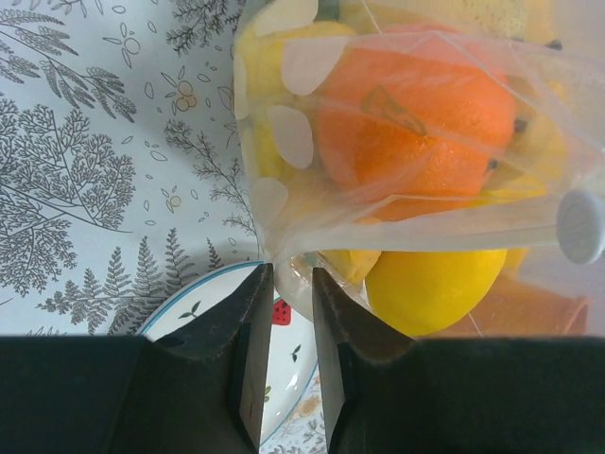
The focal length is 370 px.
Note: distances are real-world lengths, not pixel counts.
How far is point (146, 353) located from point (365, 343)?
1.99 inches

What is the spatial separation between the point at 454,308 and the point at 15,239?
0.780 feet

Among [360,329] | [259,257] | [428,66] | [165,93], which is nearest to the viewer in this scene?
[360,329]

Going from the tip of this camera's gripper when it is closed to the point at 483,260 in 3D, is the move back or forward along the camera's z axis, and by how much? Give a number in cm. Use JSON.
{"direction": "forward", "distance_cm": 3.8}

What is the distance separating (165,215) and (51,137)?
7.9cm

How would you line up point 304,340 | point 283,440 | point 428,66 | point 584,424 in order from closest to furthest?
point 584,424
point 428,66
point 304,340
point 283,440

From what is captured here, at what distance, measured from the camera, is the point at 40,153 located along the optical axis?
0.625 ft

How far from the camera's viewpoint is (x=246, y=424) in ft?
0.239

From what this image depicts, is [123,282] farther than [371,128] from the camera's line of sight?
Yes

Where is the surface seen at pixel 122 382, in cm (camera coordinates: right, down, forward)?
(-1.5, 1.3, 3.1)

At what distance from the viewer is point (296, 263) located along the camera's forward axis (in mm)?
159

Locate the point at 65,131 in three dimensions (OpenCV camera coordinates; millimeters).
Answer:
(-122, -52, 195)

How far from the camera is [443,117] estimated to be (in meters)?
0.136

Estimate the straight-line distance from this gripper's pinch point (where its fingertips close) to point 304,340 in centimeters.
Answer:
24.1

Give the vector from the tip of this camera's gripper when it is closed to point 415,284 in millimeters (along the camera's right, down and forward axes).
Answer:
(66, 11, 49)

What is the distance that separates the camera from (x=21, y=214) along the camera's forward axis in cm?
19.3

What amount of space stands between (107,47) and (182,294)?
0.497 feet

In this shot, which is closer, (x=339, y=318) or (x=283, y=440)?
(x=339, y=318)

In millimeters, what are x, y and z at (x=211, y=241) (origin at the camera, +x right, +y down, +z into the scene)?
(-62, 8, 276)

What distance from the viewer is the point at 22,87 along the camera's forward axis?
0.178m

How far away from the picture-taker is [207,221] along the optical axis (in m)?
0.268

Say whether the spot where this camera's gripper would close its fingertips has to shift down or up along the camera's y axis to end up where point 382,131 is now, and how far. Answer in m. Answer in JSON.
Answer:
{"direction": "up", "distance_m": 0.055}

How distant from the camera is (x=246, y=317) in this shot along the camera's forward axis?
0.091 m

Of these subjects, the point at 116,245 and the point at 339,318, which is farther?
the point at 116,245

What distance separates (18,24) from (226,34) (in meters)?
0.110

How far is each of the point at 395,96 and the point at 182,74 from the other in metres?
0.145

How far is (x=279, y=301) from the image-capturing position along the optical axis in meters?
0.331
